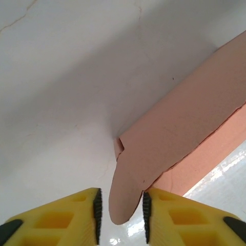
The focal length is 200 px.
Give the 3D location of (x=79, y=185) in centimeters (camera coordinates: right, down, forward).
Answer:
(-4.7, 6.7, 21.6)

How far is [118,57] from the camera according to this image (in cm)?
21.6

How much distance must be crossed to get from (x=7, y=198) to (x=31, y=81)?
128mm

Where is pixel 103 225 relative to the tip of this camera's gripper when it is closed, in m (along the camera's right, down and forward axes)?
(-0.021, 0.077, 0.124)

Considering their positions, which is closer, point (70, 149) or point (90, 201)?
point (90, 201)

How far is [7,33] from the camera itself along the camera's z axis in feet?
0.696

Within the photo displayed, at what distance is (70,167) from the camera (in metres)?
0.216

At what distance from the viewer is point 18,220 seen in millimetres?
63

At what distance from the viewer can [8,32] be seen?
0.696 feet

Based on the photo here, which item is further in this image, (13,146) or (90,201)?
(13,146)

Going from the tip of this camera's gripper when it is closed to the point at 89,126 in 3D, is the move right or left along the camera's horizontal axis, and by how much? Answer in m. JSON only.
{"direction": "left", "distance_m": 0.036}

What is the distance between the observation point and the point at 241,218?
22.3 cm

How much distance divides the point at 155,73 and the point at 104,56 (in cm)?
5.8

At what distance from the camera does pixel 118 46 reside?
21.6cm

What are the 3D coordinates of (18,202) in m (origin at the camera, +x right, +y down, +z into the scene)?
(-0.113, 0.086, 0.214)

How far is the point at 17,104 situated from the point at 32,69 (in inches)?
1.62

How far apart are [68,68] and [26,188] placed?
0.138 meters

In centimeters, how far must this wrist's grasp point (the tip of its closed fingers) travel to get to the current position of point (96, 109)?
13.5

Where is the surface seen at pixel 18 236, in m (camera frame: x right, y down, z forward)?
(-0.029, 0.031, 0.054)

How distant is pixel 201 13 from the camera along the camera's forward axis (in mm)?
219

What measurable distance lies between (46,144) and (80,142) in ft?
0.120

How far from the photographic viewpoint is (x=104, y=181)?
217 mm

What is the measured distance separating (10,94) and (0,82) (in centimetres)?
1.7

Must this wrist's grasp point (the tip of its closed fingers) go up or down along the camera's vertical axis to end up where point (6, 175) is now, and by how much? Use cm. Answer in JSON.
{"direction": "down", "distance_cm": 2.1}

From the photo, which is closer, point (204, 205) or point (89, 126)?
point (204, 205)
